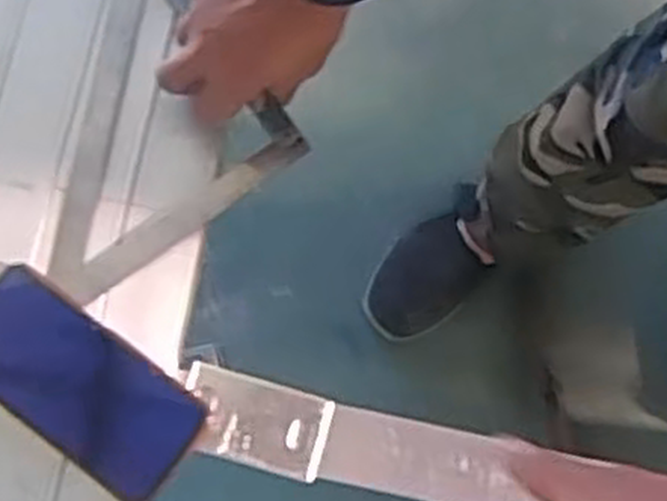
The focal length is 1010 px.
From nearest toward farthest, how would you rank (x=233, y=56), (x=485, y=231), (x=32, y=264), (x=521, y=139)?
(x=233, y=56), (x=32, y=264), (x=521, y=139), (x=485, y=231)

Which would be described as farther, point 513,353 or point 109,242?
point 513,353

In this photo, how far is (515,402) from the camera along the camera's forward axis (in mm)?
1103

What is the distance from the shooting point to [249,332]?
1118 mm

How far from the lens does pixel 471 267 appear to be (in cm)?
111.0

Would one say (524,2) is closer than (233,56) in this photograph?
No

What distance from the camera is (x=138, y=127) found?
658 millimetres

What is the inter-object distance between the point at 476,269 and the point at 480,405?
146 millimetres

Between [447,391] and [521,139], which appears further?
[447,391]

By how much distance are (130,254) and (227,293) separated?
1.593 feet

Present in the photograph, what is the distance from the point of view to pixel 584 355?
1.116 meters

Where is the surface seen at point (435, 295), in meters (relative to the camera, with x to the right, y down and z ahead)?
(0.110, 0.048, 1.105)

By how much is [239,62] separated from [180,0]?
0.424ft

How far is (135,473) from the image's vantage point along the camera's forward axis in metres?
0.606

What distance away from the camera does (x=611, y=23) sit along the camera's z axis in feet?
4.098

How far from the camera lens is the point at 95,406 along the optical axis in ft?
2.002

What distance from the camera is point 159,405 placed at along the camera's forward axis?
2.003 feet

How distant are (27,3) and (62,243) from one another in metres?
0.163

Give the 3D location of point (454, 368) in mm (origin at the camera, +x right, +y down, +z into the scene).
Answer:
(133, 129, 1119)

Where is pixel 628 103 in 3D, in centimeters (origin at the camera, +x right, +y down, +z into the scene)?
(21.3, -10.6, 73.3)

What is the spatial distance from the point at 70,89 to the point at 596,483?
410 mm

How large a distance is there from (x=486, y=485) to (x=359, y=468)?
0.083 metres

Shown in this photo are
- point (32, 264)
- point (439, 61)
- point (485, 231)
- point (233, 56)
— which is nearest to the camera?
point (233, 56)
